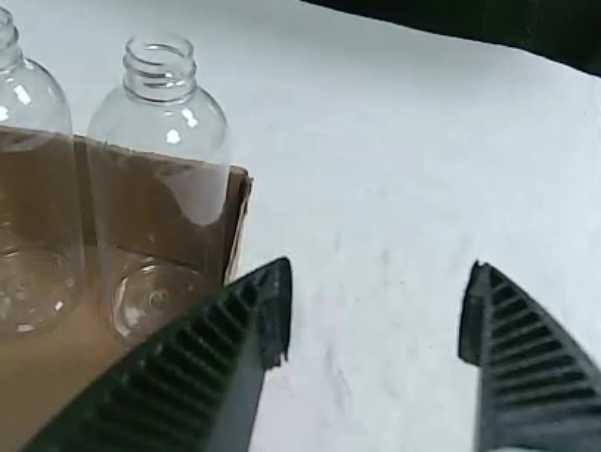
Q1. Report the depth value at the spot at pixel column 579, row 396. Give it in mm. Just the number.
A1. 92

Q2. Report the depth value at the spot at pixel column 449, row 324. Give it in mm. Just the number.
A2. 266

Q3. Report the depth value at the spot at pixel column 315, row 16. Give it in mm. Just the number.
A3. 432

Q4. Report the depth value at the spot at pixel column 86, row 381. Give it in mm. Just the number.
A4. 232

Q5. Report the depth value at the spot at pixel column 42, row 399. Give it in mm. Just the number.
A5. 225

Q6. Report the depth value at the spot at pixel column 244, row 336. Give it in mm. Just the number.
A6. 114

